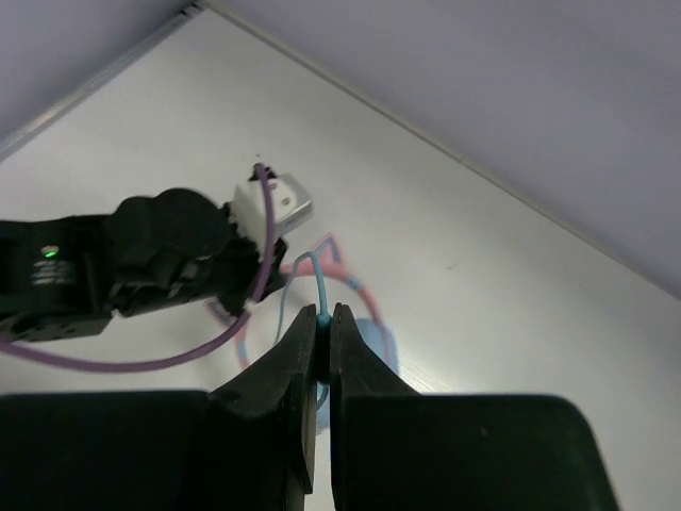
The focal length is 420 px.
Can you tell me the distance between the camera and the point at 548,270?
0.684m

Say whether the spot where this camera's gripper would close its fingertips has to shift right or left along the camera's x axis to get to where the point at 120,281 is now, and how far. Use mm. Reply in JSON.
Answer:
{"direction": "left", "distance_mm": 144}

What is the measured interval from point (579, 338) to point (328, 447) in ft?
2.326

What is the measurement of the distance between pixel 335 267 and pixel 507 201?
331mm

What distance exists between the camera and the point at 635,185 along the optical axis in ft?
1.996

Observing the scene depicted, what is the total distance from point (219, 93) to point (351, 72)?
0.236m

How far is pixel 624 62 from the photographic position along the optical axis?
19.60 inches

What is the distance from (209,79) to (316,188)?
284 millimetres

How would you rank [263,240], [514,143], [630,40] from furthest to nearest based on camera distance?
[514,143] > [630,40] > [263,240]

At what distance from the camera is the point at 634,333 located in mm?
663

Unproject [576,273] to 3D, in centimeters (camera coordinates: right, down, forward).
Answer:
(38.7, 2.4, 69.2)

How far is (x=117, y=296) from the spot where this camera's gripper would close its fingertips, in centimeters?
21.1

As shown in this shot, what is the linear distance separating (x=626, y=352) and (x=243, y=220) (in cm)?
62.3

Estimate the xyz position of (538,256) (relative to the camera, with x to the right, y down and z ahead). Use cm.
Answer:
(32.5, -0.4, 69.4)

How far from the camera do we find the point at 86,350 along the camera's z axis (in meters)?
0.534

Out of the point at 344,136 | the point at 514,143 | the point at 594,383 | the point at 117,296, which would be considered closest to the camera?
the point at 117,296

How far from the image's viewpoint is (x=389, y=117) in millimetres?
761

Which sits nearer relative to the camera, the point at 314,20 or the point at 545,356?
the point at 545,356

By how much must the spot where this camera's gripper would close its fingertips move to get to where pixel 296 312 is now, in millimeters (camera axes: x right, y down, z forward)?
(-60, 57, 446)

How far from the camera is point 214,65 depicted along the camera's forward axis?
2.454 ft

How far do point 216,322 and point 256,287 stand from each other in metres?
0.217

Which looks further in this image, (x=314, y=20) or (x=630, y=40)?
(x=314, y=20)

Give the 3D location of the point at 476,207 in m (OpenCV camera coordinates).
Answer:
(0.227, -0.087, 0.713)

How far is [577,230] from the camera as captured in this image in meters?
0.725

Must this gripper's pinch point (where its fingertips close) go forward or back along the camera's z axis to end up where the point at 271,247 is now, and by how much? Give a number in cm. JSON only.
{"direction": "forward", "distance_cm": 21.0}

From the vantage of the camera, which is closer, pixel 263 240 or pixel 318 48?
pixel 263 240

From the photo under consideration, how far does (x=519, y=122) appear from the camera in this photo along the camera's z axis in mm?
640
